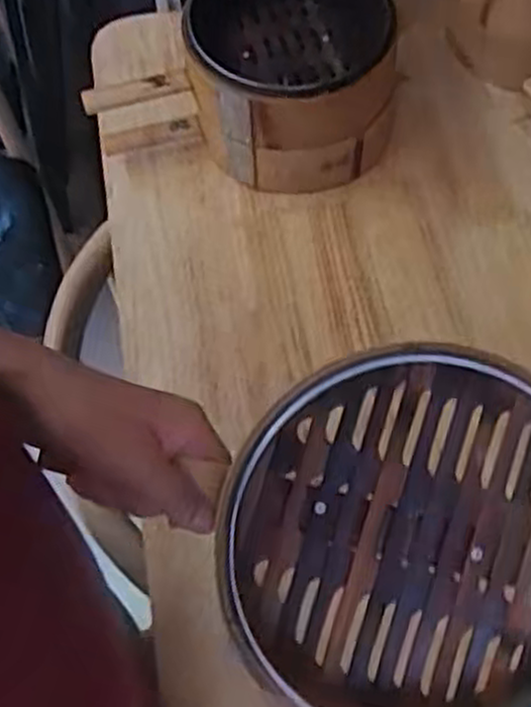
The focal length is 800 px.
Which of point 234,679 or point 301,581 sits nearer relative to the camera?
point 301,581

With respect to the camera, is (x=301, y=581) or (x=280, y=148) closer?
(x=301, y=581)

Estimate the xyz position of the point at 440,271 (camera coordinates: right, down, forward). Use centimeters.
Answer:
(16.5, -7.7, 74.4)

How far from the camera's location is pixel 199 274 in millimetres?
754

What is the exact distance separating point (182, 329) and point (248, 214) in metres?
0.128

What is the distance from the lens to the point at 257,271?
0.748m

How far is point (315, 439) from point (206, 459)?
5.8cm

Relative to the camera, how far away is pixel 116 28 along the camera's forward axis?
3.052ft

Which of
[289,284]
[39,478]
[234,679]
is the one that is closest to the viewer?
[39,478]

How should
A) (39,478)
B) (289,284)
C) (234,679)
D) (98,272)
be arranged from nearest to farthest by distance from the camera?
(39,478)
(234,679)
(289,284)
(98,272)

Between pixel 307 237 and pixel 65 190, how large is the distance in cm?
85.7

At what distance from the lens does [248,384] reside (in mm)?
728

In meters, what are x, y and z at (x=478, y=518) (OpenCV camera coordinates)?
(0.111, 0.086, 0.404)

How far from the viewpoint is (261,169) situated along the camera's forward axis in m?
0.778

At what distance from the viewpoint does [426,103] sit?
90.3cm

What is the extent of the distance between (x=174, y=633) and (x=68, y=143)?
1.087m

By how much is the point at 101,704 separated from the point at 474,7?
2.546 ft

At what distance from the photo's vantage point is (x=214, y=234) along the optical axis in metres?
0.761

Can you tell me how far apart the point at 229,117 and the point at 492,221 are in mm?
267

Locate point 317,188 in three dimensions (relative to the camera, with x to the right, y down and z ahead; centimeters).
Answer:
(5.2, -15.9, 78.6)

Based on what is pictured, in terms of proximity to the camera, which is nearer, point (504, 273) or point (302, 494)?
point (302, 494)

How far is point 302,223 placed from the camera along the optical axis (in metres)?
0.773

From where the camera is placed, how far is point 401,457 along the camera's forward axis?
407mm
